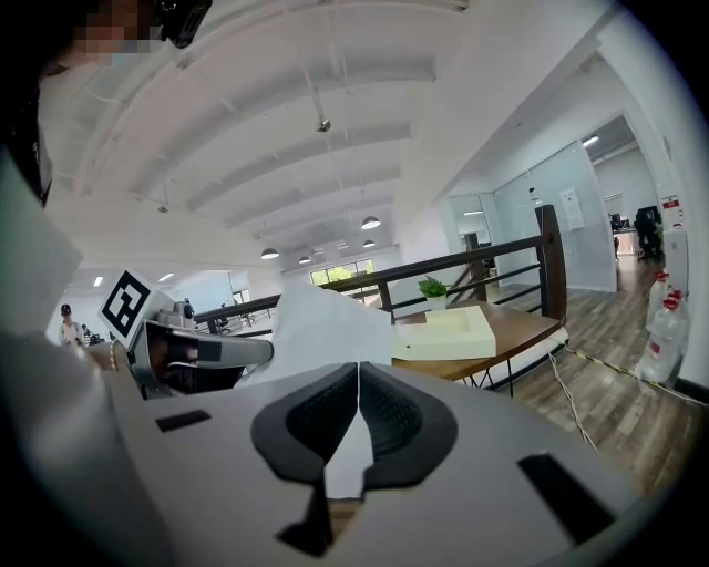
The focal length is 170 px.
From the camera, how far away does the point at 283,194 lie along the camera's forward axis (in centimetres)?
380.4

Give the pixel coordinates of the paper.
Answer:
[321, 327]

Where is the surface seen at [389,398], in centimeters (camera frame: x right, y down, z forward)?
(1.4, 5.5, 7.0)

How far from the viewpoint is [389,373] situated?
84 mm

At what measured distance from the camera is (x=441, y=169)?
2.355 metres

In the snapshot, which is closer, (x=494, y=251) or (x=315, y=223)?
(x=494, y=251)

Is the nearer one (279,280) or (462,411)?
(462,411)

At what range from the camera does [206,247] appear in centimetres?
369.6

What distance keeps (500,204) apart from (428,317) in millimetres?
4357

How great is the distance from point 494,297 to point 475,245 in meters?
1.588

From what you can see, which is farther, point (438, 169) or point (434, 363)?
point (438, 169)

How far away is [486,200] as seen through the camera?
10.815ft

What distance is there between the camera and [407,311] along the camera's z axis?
104.6 cm

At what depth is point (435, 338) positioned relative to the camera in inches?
22.51

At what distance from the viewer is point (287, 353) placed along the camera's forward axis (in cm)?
16.8

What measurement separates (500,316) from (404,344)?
1.395ft

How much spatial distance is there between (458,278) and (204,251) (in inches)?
239.17

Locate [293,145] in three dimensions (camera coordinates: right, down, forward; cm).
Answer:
(-127.8, -262.3, 257.9)
